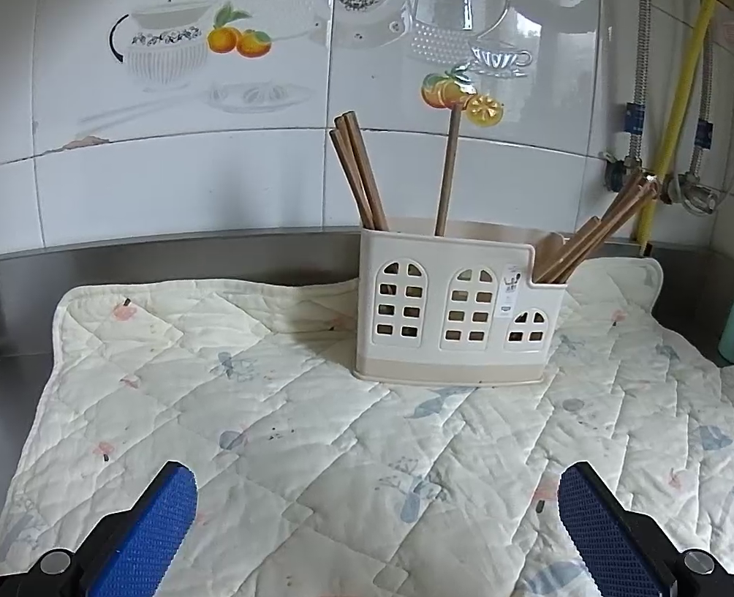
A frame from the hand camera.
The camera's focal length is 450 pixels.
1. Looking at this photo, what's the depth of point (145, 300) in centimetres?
43.3
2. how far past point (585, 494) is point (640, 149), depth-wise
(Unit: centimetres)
39.3
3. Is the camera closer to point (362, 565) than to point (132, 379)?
Yes.
